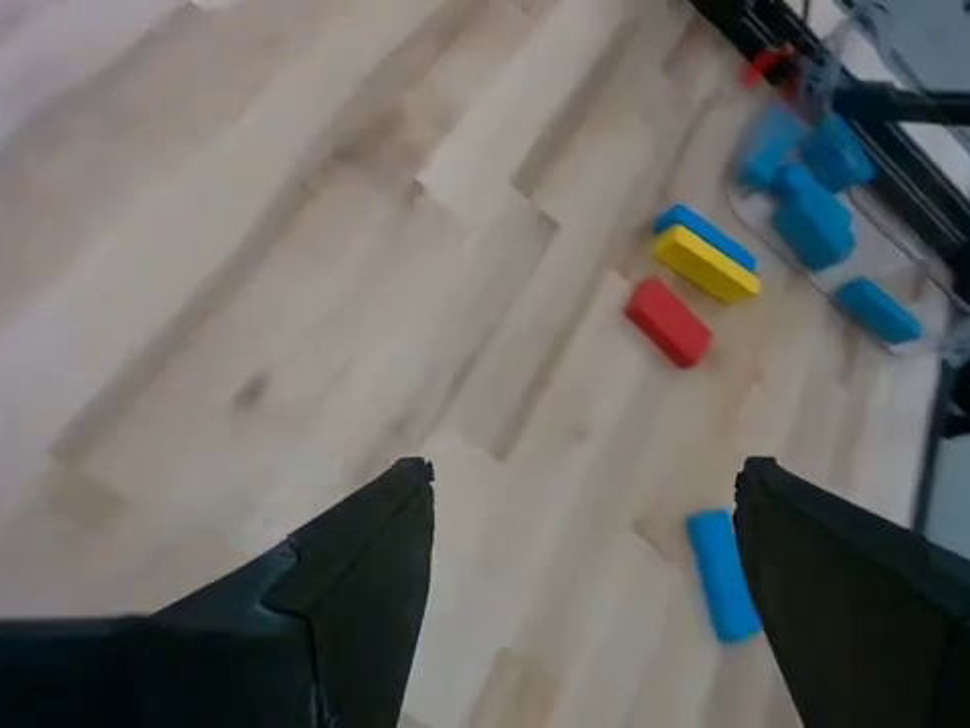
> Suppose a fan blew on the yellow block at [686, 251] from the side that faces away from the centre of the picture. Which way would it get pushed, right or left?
left
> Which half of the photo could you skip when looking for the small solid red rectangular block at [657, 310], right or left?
left
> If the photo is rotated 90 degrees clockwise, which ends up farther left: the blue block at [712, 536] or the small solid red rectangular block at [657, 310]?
the blue block
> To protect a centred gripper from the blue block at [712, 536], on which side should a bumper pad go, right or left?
right
